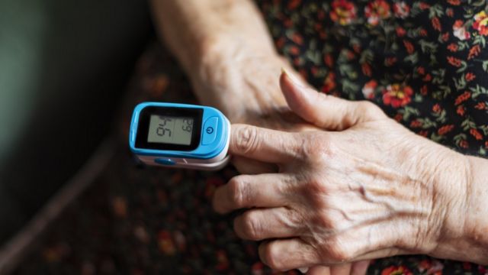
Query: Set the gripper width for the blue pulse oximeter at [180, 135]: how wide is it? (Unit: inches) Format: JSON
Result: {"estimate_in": 1.5}
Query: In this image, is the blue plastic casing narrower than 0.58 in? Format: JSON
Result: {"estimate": false}
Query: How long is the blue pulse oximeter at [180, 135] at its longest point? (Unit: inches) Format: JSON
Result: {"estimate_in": 2.3}
